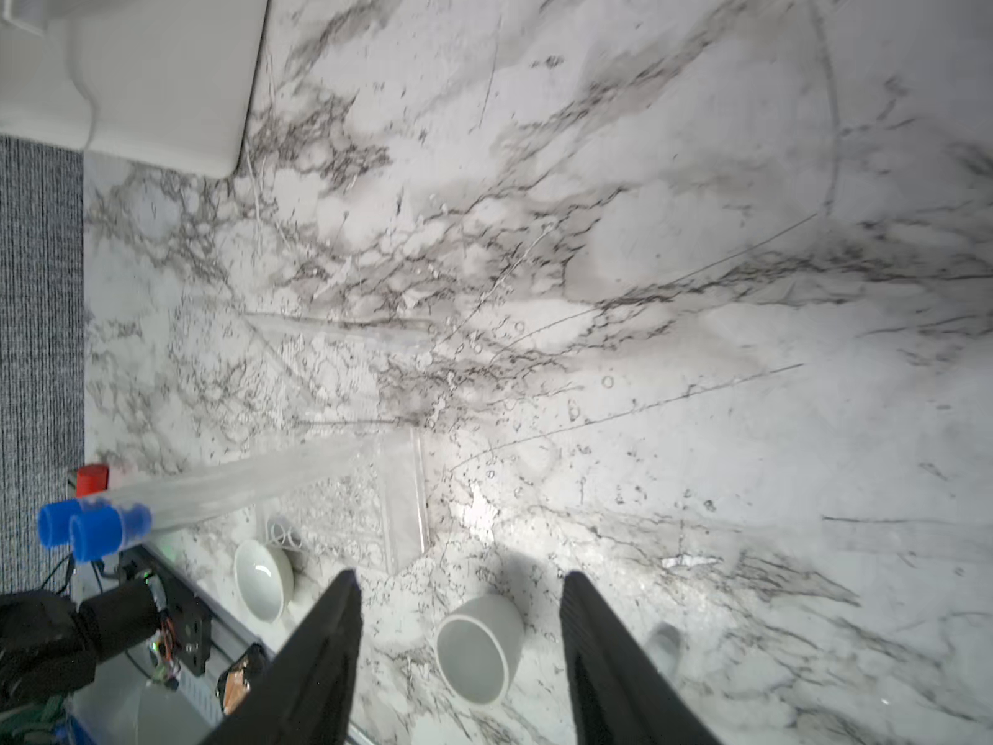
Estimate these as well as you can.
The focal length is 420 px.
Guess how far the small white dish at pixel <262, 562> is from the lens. 345 millimetres
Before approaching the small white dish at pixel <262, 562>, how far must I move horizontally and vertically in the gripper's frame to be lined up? 162 millimetres left / 210 millimetres down
